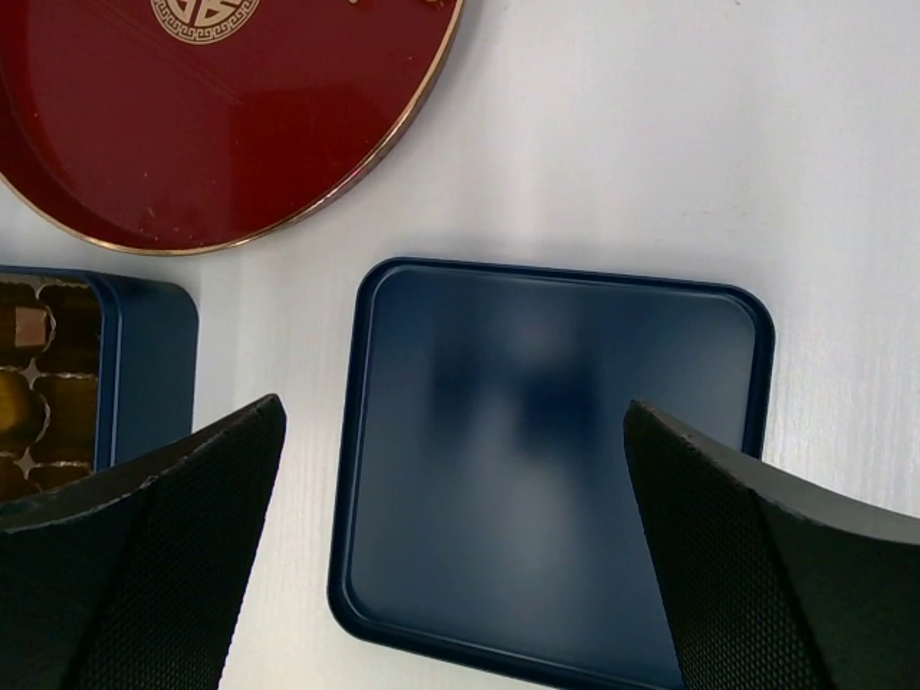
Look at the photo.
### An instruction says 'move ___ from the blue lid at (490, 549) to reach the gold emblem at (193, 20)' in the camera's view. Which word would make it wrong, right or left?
right

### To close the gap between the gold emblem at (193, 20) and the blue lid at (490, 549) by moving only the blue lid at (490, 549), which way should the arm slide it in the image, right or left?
left

